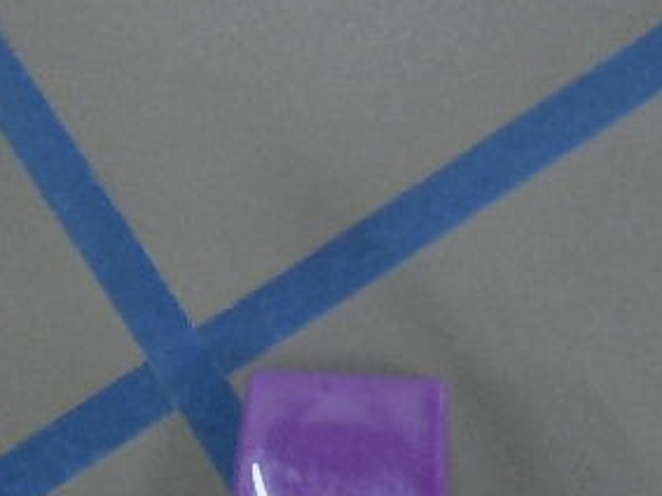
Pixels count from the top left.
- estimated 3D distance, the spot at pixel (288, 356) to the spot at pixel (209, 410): 0.7 inches
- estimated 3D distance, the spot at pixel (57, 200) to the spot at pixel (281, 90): 1.8 inches
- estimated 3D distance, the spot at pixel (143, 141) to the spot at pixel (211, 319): 1.3 inches
